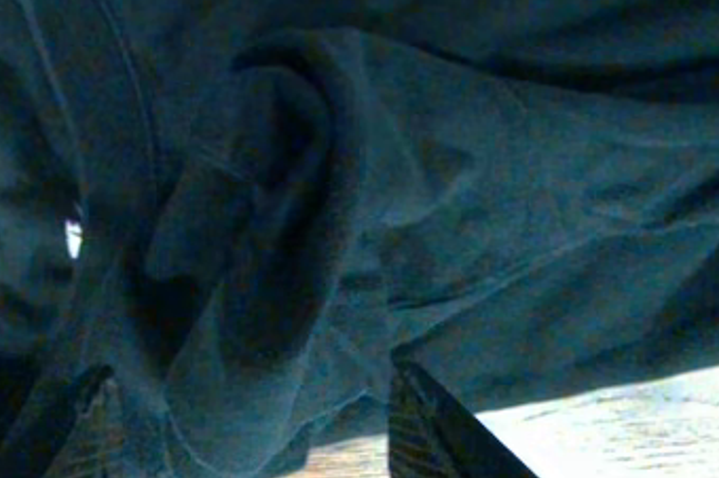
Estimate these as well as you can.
Operator: If the left and right halves of the photo were swapped, would the part of the black fabric at (550, 174) end up in the right half?
Robot: no
Operator: Where would you grab the black fabric at (550, 174), its right or left side, to pull it out toward the nearest side edge of the image?
Robot: right
